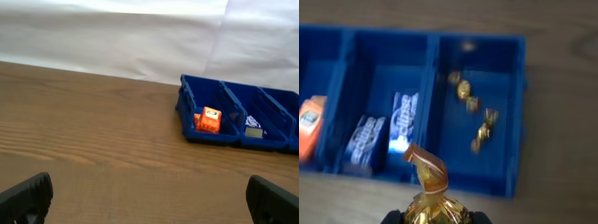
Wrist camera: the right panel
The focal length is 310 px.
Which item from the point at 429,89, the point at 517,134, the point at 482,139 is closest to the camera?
the point at 517,134

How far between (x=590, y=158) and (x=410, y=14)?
1.013 feet

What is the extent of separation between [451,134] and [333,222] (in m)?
0.177

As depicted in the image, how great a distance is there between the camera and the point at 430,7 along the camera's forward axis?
0.455 m

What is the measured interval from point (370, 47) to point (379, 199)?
18.6cm

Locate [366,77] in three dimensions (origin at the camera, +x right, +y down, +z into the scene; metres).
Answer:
(-0.104, -0.044, 0.395)

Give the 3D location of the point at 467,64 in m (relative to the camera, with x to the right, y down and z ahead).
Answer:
(0.024, -0.059, 0.397)

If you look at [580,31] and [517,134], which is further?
[580,31]

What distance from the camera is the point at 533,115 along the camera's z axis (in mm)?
392

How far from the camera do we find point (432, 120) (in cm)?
33.2

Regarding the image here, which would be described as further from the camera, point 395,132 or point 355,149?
point 395,132

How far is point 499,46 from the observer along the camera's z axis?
34.8 centimetres

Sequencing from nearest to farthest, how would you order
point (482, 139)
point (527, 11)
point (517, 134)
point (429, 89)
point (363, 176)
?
1. point (517, 134)
2. point (429, 89)
3. point (363, 176)
4. point (482, 139)
5. point (527, 11)

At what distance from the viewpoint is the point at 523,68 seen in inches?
12.61

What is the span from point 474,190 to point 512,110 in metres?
0.096

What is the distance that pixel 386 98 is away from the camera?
1.343 feet

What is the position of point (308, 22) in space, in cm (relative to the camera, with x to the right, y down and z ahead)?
(-20.9, -13.4, 46.2)

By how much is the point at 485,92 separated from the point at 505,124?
50 mm

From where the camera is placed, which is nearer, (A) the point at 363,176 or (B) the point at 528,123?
(A) the point at 363,176

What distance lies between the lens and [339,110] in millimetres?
331

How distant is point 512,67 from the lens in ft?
1.250

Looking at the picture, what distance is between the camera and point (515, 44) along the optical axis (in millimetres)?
340

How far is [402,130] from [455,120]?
69mm
